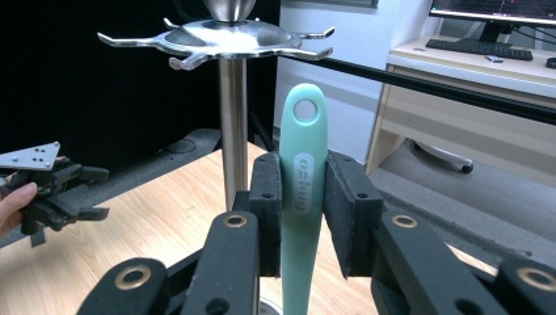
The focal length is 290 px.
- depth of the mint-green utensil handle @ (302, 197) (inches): 4.2
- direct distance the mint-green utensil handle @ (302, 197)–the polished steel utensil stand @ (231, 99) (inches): 4.0
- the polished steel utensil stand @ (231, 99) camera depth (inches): 7.2
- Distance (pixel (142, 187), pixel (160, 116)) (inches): 49.4
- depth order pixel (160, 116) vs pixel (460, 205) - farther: pixel (160, 116)
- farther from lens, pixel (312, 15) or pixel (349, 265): pixel (312, 15)
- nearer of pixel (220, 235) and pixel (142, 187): pixel (220, 235)
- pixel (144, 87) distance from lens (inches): 64.6
